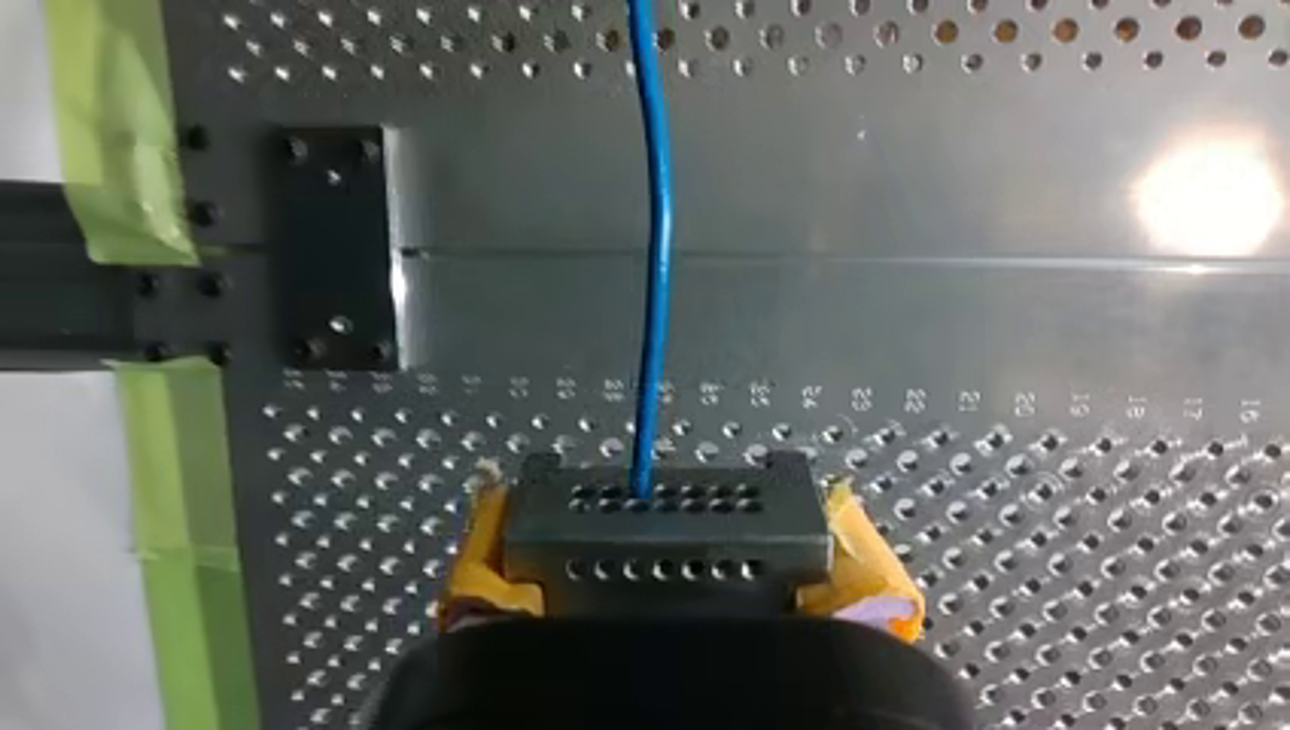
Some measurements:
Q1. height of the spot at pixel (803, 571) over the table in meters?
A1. 0.250

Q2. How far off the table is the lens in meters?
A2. 0.357

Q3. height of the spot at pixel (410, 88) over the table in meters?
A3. 0.000

